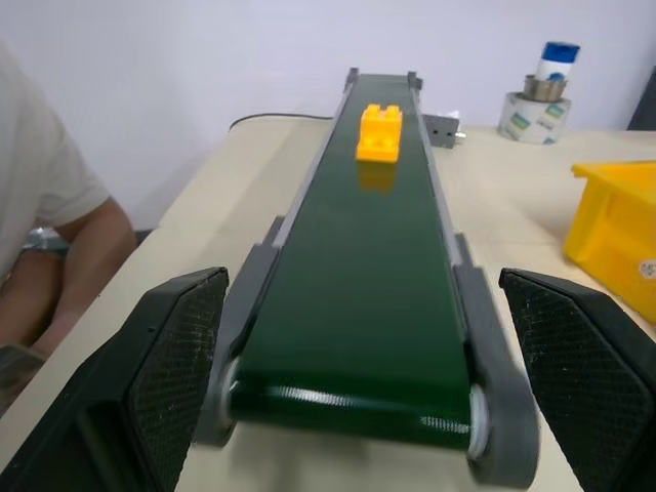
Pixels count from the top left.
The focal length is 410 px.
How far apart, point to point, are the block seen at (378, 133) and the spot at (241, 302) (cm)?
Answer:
19.0 cm
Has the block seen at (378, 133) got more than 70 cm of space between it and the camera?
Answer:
no
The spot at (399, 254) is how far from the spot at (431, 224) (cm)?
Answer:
3.8 cm
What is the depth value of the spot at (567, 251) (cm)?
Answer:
32.6 cm
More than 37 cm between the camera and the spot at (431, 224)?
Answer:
no
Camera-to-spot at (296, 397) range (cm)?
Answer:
12.4 cm
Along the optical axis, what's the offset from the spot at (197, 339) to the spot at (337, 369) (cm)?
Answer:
4.7 cm
